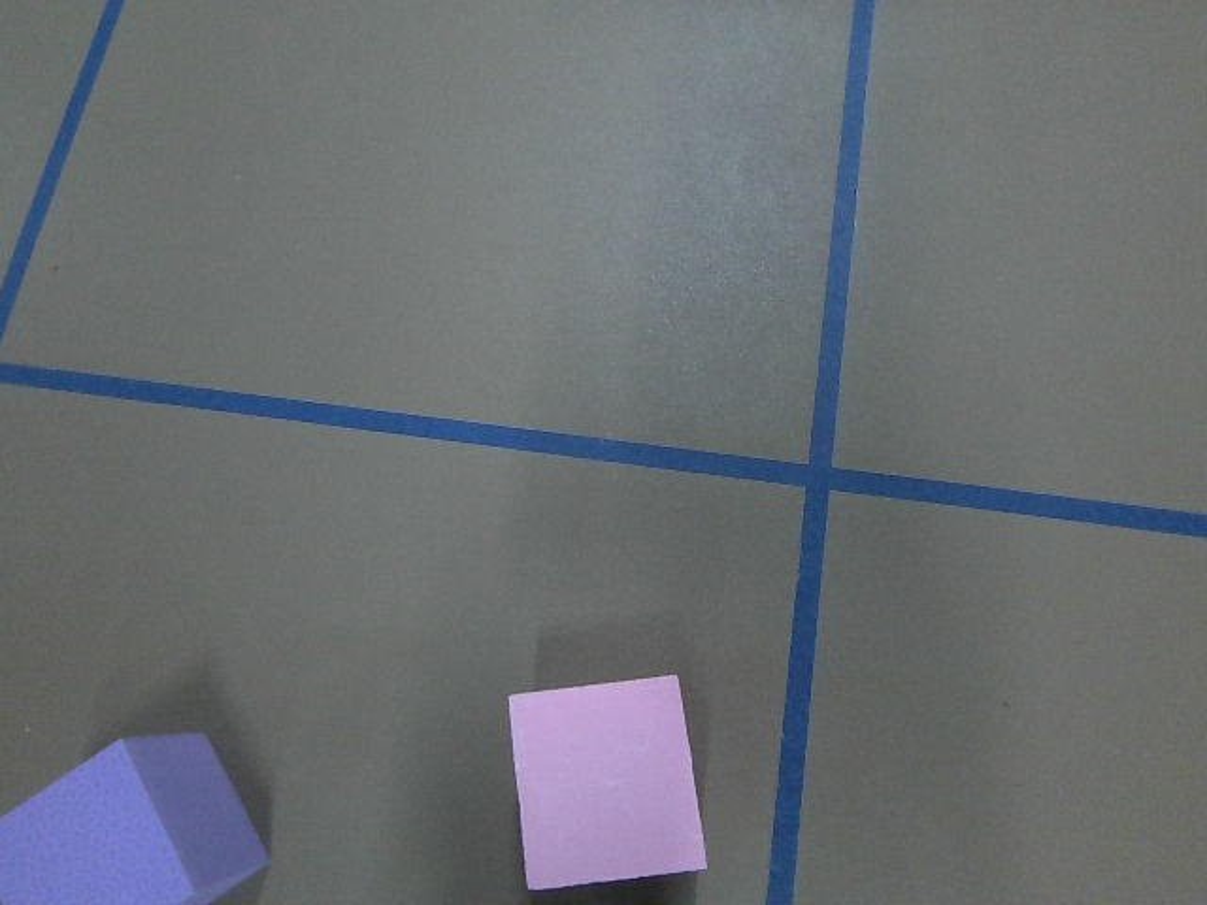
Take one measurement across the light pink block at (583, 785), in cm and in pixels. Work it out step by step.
Actual size ≈ 5.8 cm
Endpoints: (520, 793), (690, 772)
Size in the image = √((690 − 520)² + (793 − 772)²) = 171 px
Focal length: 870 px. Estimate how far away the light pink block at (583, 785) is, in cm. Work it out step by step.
Depth = focal length × actual size ÷ size in the image = 870 × 5.8 ÷ 171 = 29.5 cm
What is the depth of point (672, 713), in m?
0.300
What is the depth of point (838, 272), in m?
0.404
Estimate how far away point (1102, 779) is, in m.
0.342
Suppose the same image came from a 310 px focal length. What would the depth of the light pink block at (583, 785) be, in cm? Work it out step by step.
Depth = focal length × actual size ÷ size in the image = 310 × 5.8 ÷ 171 = 10.5 cm
